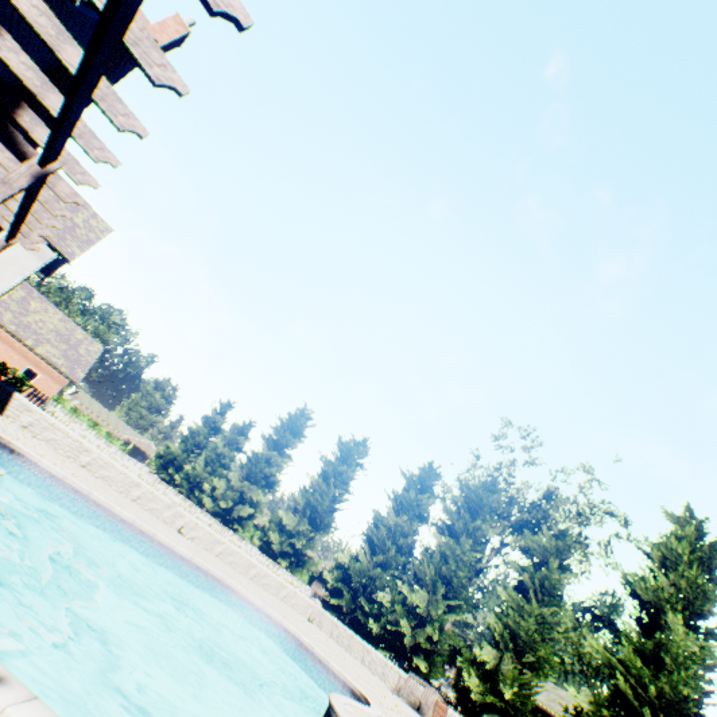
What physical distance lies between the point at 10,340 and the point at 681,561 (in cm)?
4953

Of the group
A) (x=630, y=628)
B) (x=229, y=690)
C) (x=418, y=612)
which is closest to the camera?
(x=229, y=690)

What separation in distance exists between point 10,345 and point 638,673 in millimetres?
48168

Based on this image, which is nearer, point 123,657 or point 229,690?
point 123,657

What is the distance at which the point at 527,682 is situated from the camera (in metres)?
20.0

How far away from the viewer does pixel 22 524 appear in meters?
11.8

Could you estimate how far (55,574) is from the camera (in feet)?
42.9

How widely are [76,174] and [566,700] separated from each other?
4958 centimetres

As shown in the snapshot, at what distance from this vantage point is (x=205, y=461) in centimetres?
4546

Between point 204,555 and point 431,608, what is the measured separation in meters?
12.0

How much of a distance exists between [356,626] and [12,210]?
92.3 feet

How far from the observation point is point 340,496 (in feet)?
113

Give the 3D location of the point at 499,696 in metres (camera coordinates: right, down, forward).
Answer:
(6.29, 14.81, 19.32)

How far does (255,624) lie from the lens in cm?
1640

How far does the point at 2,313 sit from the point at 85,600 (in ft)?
116

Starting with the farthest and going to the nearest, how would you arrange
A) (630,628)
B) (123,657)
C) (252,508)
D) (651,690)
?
(252,508) → (630,628) → (651,690) → (123,657)

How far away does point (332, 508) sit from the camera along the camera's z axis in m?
32.9

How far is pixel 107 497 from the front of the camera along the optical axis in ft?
48.1

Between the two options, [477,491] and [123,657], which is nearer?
[123,657]

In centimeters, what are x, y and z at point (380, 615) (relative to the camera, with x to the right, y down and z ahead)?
(133, 1395, 2418)

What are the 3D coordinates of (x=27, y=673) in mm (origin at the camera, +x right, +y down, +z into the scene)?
(-6214, 5929, 8865)

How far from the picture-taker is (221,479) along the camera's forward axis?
38771 millimetres

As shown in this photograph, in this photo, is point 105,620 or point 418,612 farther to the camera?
point 418,612
